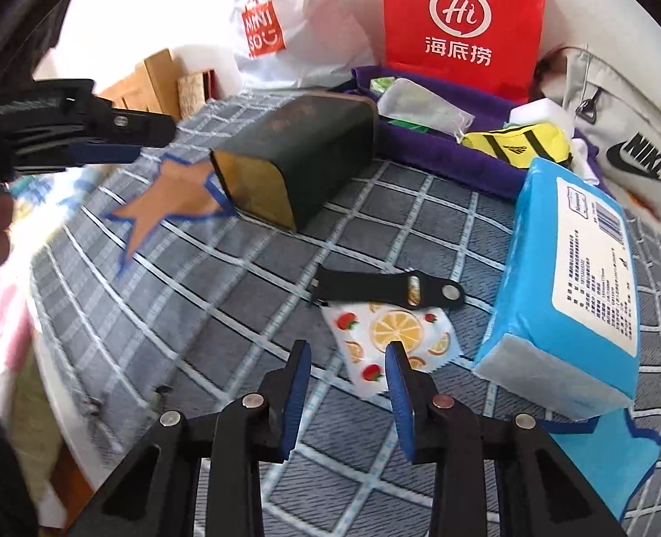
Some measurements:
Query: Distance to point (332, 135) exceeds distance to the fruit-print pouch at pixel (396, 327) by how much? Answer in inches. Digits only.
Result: 1.2
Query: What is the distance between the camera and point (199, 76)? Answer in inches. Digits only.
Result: 23.9
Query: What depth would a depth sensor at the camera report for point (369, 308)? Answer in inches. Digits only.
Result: 6.1
